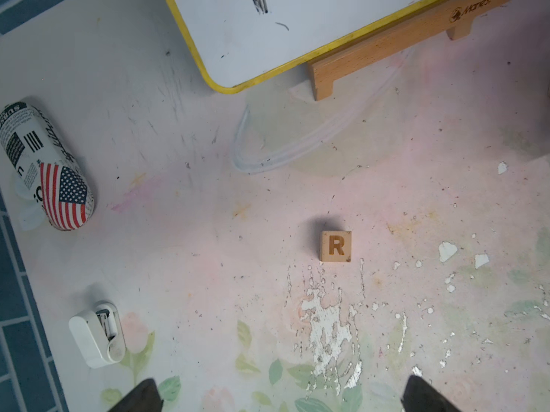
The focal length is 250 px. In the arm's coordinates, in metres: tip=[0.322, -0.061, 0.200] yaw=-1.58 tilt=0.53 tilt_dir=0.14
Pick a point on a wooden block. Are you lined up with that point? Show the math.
Wooden block: at (334, 239)
Where the gripper would land: (296, 295)
Gap right in the picture ≈ 0.039 m
Gap up in the picture ≈ 0.057 m
Picture right, in the arm's axes = (cos(yaw), sin(yaw)) = (cos(-1.58), sin(-1.58)) = (-0.009, -1.000)
Picture up, in the arm's axes = (-sin(yaw), cos(yaw)) = (1.000, -0.009)
Move = gap right × picture right + gap up × picture up = 0.039 × (-0.009, -1.000) + 0.057 × (1.000, -0.009) = (0.057, -0.040) m
New position = tip + move = (0.322, -0.061) + (0.057, -0.040) = (0.379, -0.101) m
Distance to move = √(0.057² + (-0.040)²) = 0.070 m
Lined up (within 0.02 m)? 0.070 ≥ 0.02, so no
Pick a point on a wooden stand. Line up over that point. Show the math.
Wooden stand: at (449, 16)
Where the gripper would land: (296, 295)
Gap right in the picture ≈ 0.138 m
Gap up in the picture ≈ 0.239 m
Picture right, in the arm's axes = (cos(yaw), sin(yaw)) = (cos(-1.58), sin(-1.58)) = (-0.009, -1.000)
Picture up, in the arm's axes = (-sin(yaw), cos(yaw)) = (1.000, -0.009)
Move = gap right × picture right + gap up × picture up = 0.138 × (-0.009, -1.000) + 0.239 × (1.000, -0.009) = (0.238, -0.140) m
New position = tip + move = (0.322, -0.061) + (0.238, -0.140) = (0.560, -0.201) m
Distance to move = √(0.238² + (-0.140)²) = 0.276 m
Lined up already (within 0.02 m)? 0.276 ≥ 0.02, so no
